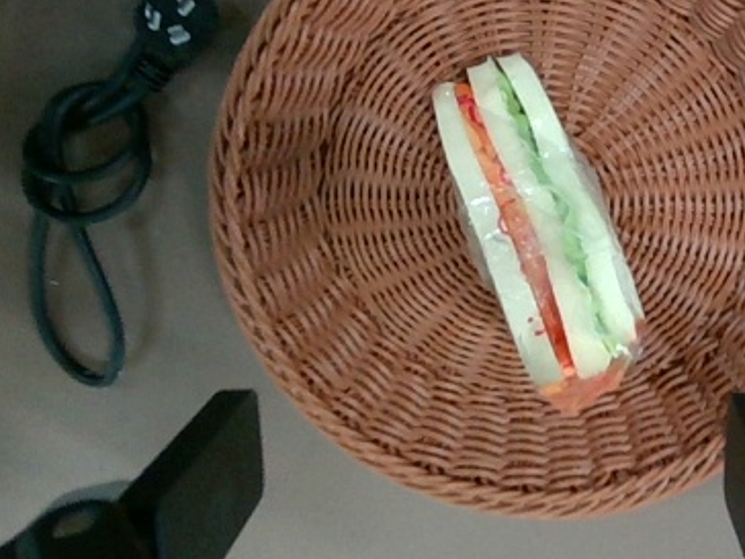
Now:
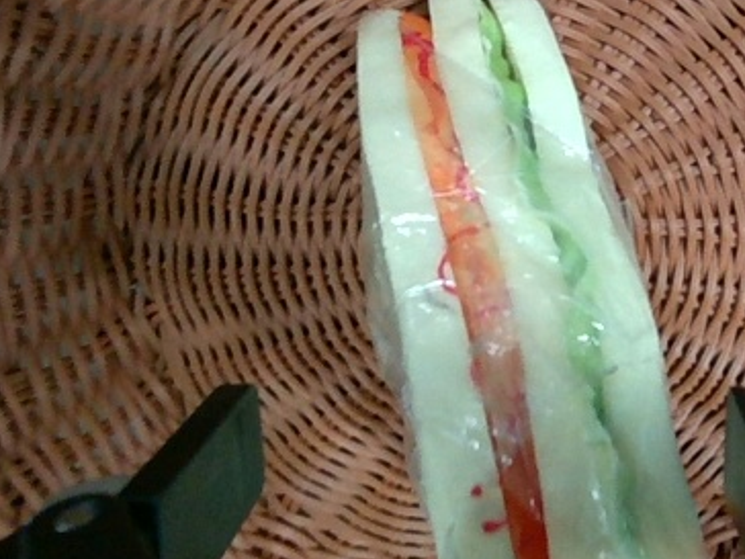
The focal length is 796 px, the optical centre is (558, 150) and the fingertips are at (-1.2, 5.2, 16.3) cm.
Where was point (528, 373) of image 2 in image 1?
[547, 264]
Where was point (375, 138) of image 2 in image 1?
[454, 160]
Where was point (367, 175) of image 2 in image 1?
[454, 179]
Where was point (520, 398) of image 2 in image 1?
[545, 276]
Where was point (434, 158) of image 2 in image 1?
[486, 166]
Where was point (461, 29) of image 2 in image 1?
[488, 89]
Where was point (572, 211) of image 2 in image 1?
[560, 182]
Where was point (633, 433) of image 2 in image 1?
[598, 285]
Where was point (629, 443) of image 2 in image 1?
[596, 290]
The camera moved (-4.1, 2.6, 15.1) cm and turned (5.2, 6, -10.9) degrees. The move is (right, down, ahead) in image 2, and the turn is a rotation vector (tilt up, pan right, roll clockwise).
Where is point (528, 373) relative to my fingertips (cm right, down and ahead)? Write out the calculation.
Match in image 1: (547, 264)
Lens distortion: small
Corrected for the turn = (547, 264) rotated by (-5.2, -6, 10.9) degrees = (434, 328)
Parallax in x = 434 - 528 = -94 px
Pixels from centre = 434 - 558 = -124 px
Depth = (focal length × move right - pixels from centre × move ahead) / parallax = (796 × (-4.1) - (-124) × 15.1) / (-94) = (-3263.6 - (-1872.4)) / (-94) = -1391.2 / (-94) = 14.8 cm
Right of the camera = (x - centre x) × depth / focal length = (528 - 558) × 14.8 / 796 = -0.6 cm
Down from the camera = (y - centre y) × depth / focal length = (373 - 150) × 14.8 / 796 = 4.1 cm
Offset = (right, down, depth) - fingertips = (-0.6, 4.1, 14.8) - (-1.2, 5.2, 16.3) = (0.6, -1.1, -1.5) cm
Would the fingertips close on that exact spot? maybe
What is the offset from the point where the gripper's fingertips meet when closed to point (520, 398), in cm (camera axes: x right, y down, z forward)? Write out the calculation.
Match in image 1: (545, 276)
Lens distortion: small
Corrected for the turn = (545, 276) rotated by (-5.2, -6, 10.9) degrees = (429, 339)
Parallax in x = 429 - 520 = -91 px
Pixels from centre = 429 - 558 = -129 px
Depth = (focal length × move right - pixels from centre × move ahead) / parallax = (796 × (-4.1) - (-129) × 15.1) / (-91) = (-3263.6 - (-1947.9)) / (-91) = -1315.7 / (-91) = 14.5 cm
Right of the camera = (x - centre x) × depth / focal length = (520 - 558) × 14.5 / 796 = -0.7 cm
Down from the camera = (y - centre y) × depth / focal length = (398 - 150) × 14.5 / 796 = 4.5 cm
Offset = (right, down, depth) - fingertips = (-0.7, 4.5, 14.5) - (-1.2, 5.2, 16.3) = (0.5, -0.7, -1.8) cm
Would the fingertips close on that exact spot? maybe
